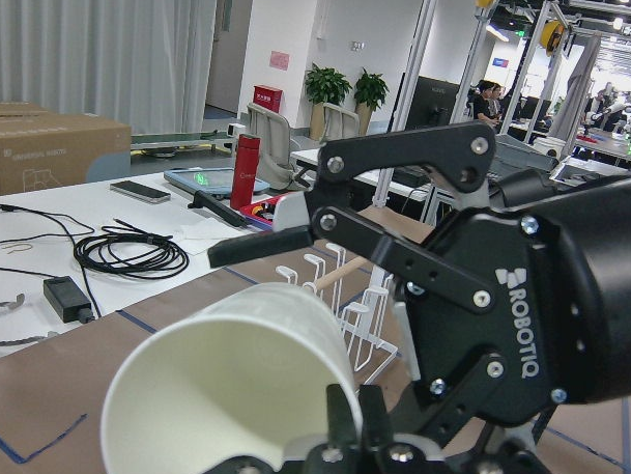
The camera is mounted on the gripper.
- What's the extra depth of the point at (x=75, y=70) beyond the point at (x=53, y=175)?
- 78.2 centimeters
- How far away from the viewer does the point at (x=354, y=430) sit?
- 12.7 centimeters
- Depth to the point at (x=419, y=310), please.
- 16.7 centimeters
